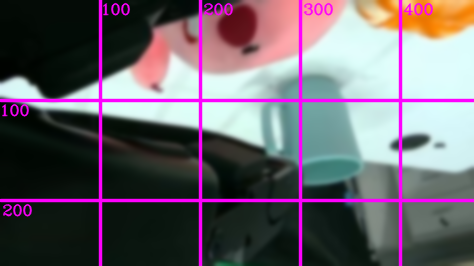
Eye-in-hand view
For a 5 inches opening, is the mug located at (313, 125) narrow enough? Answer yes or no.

Yes

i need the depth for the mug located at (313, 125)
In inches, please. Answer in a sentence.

It's about 15.6 inches away.

